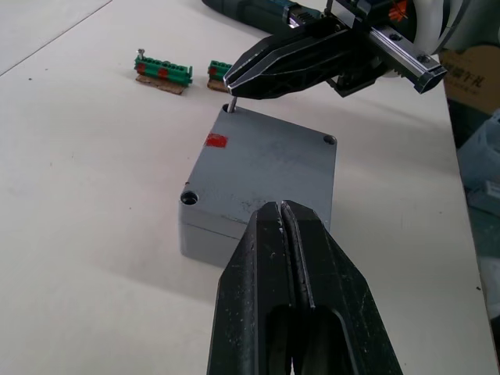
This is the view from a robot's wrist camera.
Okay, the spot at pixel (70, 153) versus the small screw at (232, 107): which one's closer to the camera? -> The small screw at (232, 107) is nearer.
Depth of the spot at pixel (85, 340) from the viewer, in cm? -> Depth: 14.8 centimetres.
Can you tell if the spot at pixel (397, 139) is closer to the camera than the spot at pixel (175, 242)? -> no
